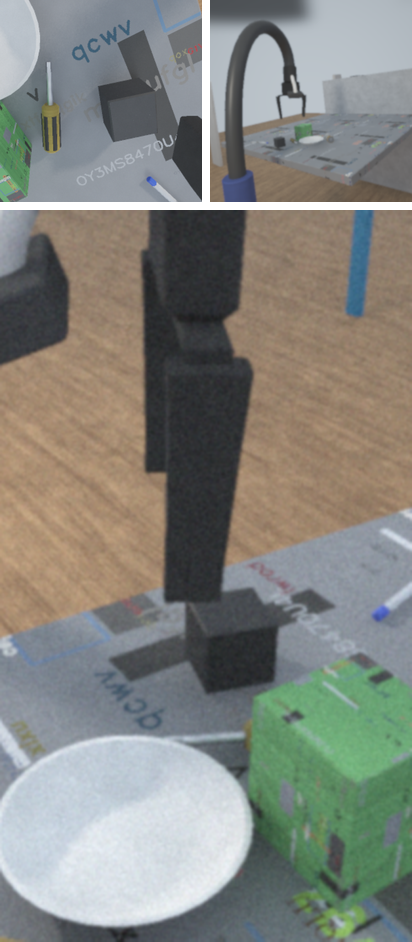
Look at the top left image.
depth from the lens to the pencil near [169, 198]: 31 cm
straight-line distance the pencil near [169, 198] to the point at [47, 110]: 19 cm
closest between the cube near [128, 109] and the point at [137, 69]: the cube near [128, 109]
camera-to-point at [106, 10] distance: 22 cm
